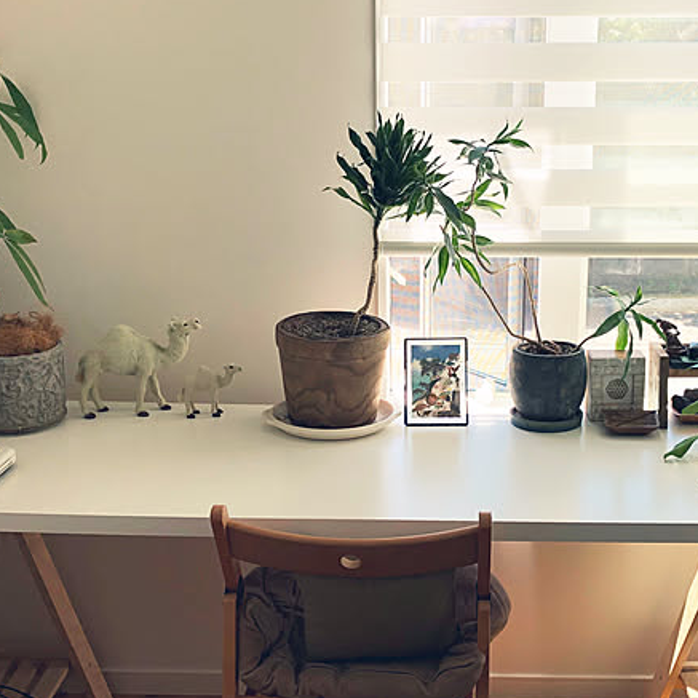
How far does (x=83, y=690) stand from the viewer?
224cm

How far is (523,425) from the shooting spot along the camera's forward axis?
1.91 meters

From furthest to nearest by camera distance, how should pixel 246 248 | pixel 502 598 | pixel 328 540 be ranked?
pixel 246 248
pixel 502 598
pixel 328 540

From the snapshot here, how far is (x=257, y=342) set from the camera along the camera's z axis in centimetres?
211

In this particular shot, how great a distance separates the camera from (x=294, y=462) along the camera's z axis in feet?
5.86

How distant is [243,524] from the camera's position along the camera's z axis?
1.49 m

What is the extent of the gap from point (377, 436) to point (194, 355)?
17.1 inches

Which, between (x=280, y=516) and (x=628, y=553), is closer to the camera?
(x=280, y=516)

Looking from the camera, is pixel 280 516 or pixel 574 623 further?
pixel 574 623

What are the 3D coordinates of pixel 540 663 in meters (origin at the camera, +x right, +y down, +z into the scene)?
(0.39, 0.64, 2.25)

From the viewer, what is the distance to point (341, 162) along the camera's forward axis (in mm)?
1765

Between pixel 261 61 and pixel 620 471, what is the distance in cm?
94

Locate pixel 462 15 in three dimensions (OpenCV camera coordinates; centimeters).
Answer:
(19, -57, 190)

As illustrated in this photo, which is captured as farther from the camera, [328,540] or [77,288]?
[77,288]

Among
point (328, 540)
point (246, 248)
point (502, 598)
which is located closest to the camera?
point (328, 540)

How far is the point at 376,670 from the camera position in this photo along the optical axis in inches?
61.7

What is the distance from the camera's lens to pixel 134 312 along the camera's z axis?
211 cm

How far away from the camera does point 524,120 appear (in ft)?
6.40

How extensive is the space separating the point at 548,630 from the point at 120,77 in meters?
1.34

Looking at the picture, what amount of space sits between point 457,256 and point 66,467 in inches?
28.0

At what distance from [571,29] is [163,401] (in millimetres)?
984

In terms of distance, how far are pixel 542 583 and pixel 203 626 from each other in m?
0.69

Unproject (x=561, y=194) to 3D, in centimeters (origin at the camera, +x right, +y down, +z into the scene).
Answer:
(38, -28, 198)
